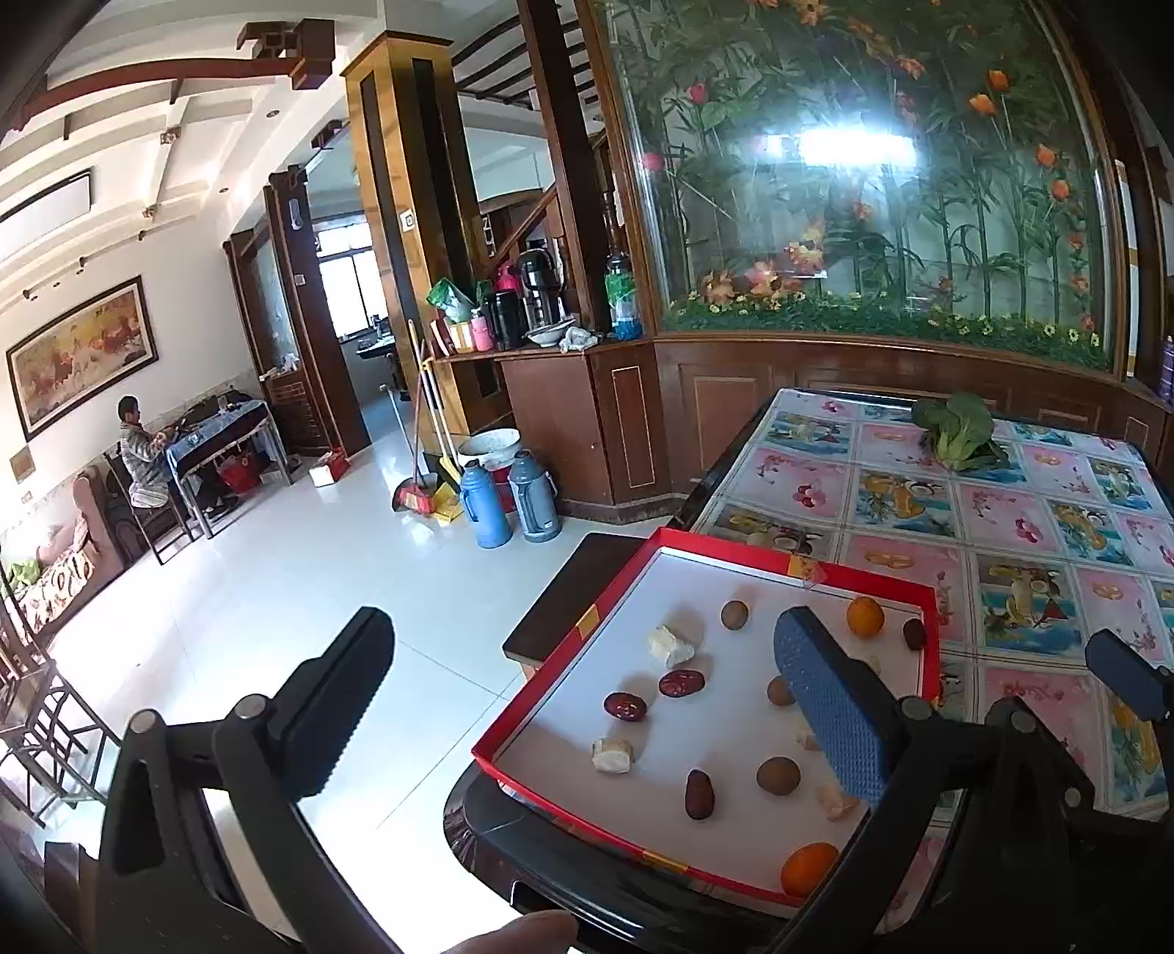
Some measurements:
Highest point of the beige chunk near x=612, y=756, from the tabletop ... 3 centimetres
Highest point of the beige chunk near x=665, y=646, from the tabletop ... 3 centimetres
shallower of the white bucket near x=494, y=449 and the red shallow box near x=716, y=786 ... the red shallow box
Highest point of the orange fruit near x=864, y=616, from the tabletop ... 3 centimetres
